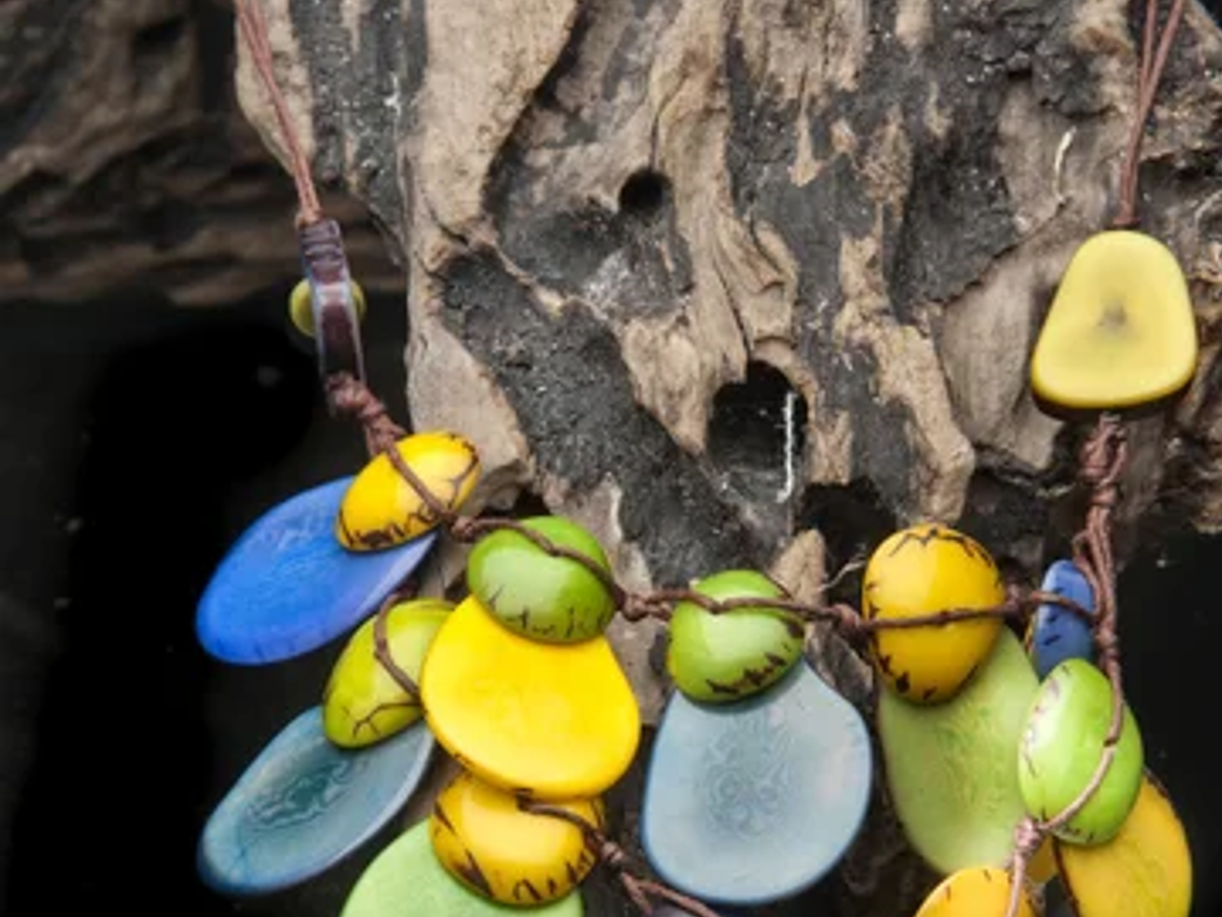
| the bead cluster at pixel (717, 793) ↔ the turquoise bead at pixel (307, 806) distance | 2.8 inches |
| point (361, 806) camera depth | 24.3 inches |
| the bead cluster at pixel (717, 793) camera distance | 23.4 inches |
